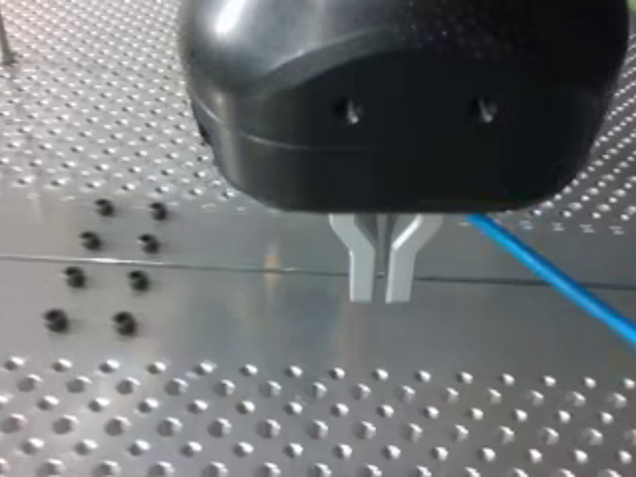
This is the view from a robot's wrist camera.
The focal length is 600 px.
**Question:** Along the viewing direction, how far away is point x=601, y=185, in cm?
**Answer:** 42.7cm.

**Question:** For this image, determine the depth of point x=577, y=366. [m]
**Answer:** 0.290m.

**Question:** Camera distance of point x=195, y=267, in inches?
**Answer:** 12.7in.

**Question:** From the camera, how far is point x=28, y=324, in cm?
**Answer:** 28.1cm.

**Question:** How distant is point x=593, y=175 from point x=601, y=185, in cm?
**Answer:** 1.3cm.

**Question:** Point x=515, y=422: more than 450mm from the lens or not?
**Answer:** No.

